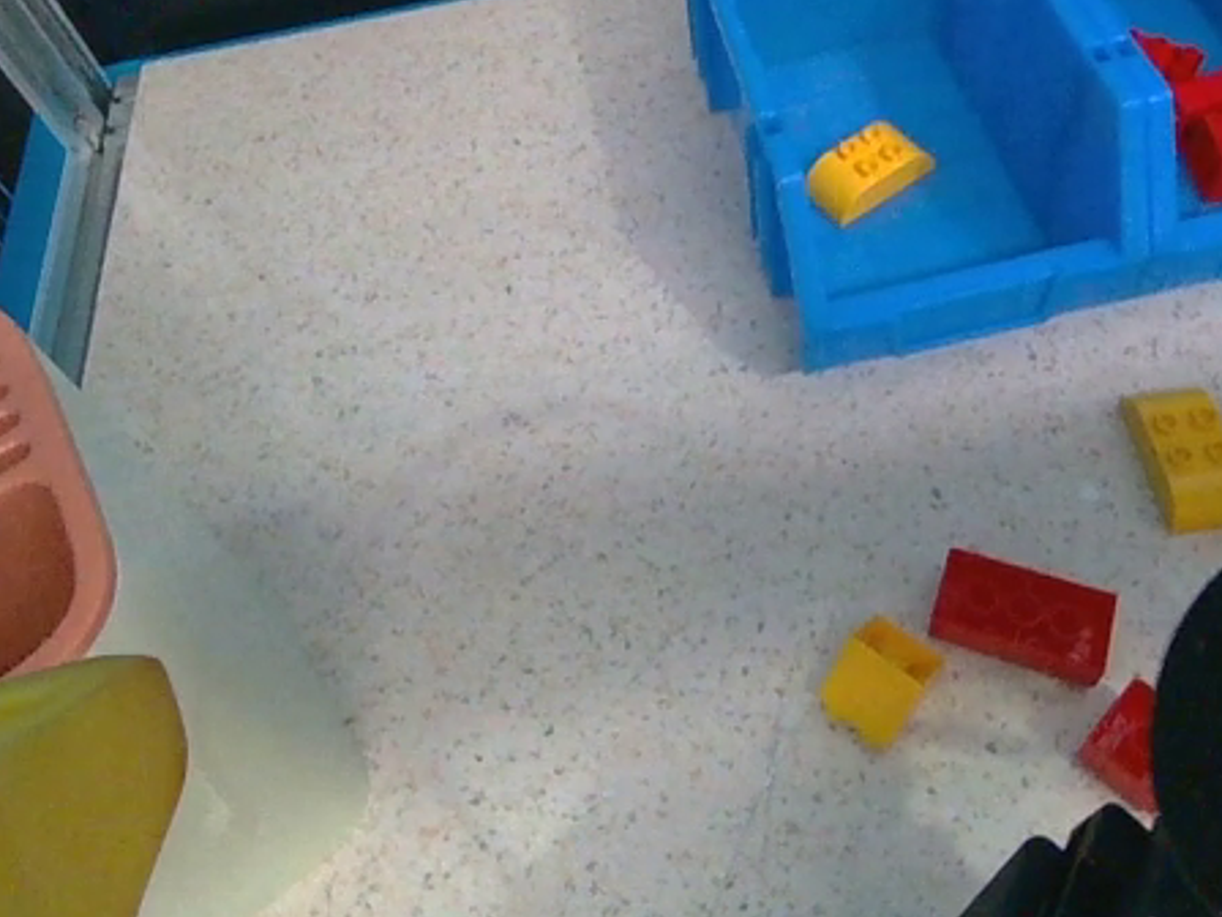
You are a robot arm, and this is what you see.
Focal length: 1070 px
Estimate the distance between the camera and the red lego at 1021,615. Use a full sentence.
The estimated depth of the red lego at 1021,615 from the camera is 0.402 m.
Width across the red lego at 1021,615, please. Use a full sentence.
To grasp the red lego at 1021,615, the gripper must open about 0.035 m.
What does the red lego at 1021,615 measure lengthwise? Use a full sentence.
Taking its longest dimension, the red lego at 1021,615 measures about 0.064 m.
In the actual world, the small yellow lego at 1196,470 is how far from the red lego at 1021,615? Use a full sentence.
The small yellow lego at 1196,470 and the red lego at 1021,615 are 0.097 m apart.
